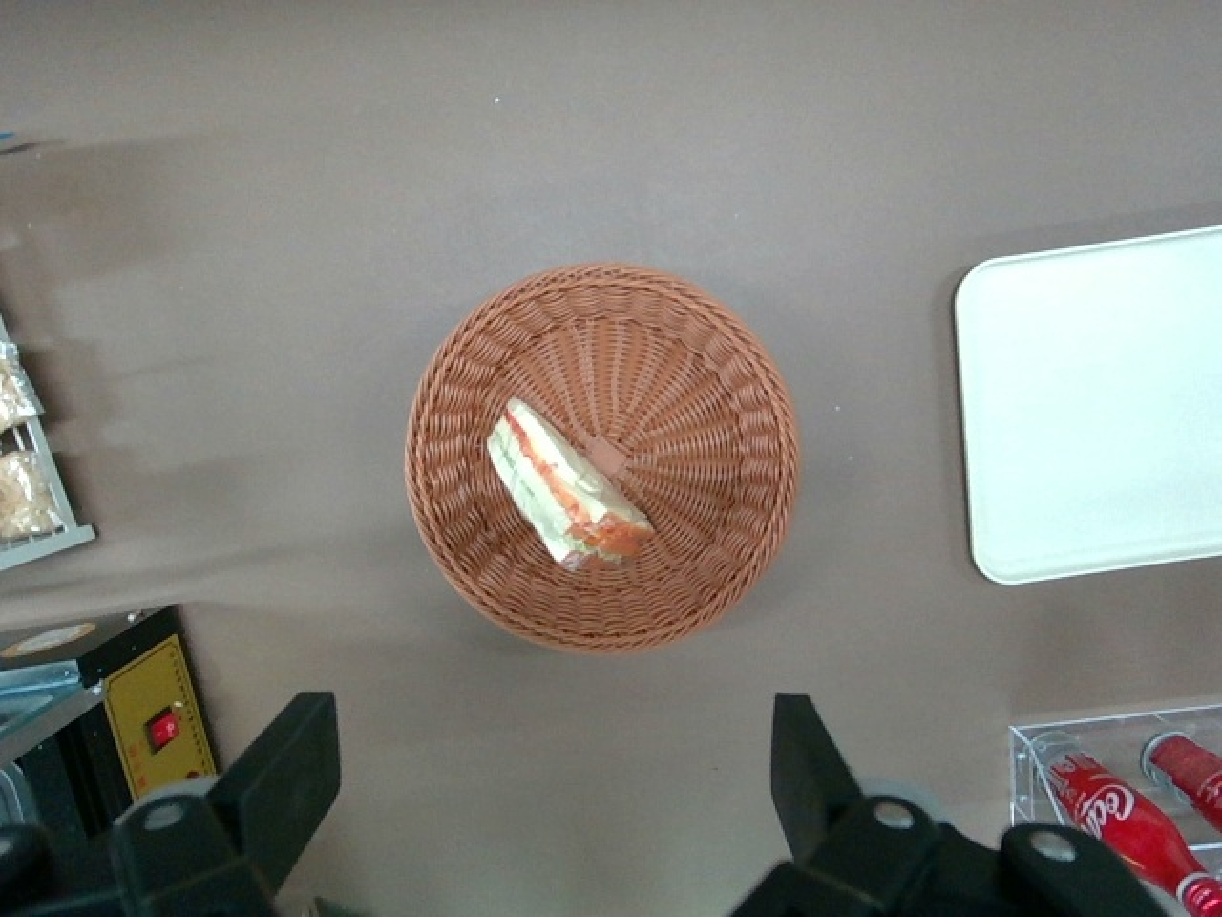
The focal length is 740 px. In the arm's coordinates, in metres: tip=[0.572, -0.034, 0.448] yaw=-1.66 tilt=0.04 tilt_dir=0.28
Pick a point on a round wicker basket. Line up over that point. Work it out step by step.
Round wicker basket: pixel (707, 383)
Where the gripper would land: (605, 464)
Offset right in the image ≈ 0.081 m
Offset up in the image ≈ 0.063 m
Image right, in the arm's axes = (cos(yaw), sin(yaw)) = (cos(-1.66), sin(-1.66)) = (-0.089, -0.996)
Image up, in the arm's axes = (-sin(yaw), cos(yaw)) = (0.996, -0.089)
Move = offset right × image right + offset up × image up = 0.081 × (-0.089, -0.996) + 0.063 × (0.996, -0.089) = (0.056, -0.086) m
New position = tip + move = (0.572, -0.034) + (0.056, -0.086) = (0.628, -0.120) m
Distance to move = √(0.056² + (-0.086)²) = 0.103 m
Lined up before the move (within 0.02 m)? 0.103 ≥ 0.02, so no
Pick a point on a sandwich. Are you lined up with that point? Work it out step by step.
Sandwich: pixel (568, 488)
Where the gripper would land: (605, 464)
Offset right in the image ≈ -0.024 m
Offset up in the image ≈ -0.005 m
Image right, in the arm's axes = (cos(yaw), sin(yaw)) = (cos(-1.66), sin(-1.66)) = (-0.089, -0.996)
Image up, in the arm's axes = (-sin(yaw), cos(yaw)) = (0.996, -0.089)
Move = offset right × image right + offset up × image up = -0.024 × (-0.089, -0.996) + (-0.005) × (0.996, -0.089) = (-0.003, 0.024) m
New position = tip + move = (0.572, -0.034) + (-0.003, 0.024) = (0.569, -0.010) m
Distance to move = √((-0.003)² + 0.024²) = 0.024 m
Lined up (within 0.02 m)? 0.024 ≥ 0.02, so no
